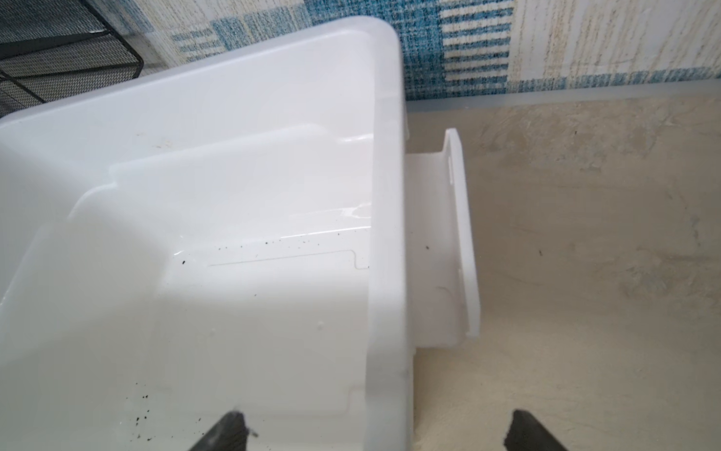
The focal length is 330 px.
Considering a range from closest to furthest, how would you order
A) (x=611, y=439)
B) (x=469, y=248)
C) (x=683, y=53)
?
1. (x=469, y=248)
2. (x=611, y=439)
3. (x=683, y=53)

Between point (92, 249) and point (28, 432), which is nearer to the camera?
point (28, 432)

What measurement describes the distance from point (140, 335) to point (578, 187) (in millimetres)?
455

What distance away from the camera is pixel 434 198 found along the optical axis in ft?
0.531

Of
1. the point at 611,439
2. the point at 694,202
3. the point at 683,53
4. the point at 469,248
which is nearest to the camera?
the point at 469,248

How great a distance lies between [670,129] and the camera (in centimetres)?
28.5

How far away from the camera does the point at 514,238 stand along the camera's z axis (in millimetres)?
281

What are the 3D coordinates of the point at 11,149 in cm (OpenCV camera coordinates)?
(-27.2, -5.5, 27.7)

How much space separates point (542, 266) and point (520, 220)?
0.142ft

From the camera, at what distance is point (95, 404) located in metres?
0.311

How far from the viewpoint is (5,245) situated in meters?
0.277

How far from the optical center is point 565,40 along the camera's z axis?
32.9cm

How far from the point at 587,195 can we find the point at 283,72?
26.2 centimetres

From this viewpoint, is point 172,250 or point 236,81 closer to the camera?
point 236,81

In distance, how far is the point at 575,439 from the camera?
204 millimetres

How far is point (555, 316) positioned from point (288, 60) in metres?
0.249

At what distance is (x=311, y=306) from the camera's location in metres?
0.309

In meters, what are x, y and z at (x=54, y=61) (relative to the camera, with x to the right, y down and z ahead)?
(-0.437, -0.217, 0.510)

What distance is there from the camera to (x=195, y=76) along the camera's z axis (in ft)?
0.703

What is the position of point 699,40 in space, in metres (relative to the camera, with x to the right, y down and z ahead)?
(0.311, -0.158, 0.297)

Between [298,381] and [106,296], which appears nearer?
[298,381]

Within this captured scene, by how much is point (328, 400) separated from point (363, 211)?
0.154m

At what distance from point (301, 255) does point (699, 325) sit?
321mm
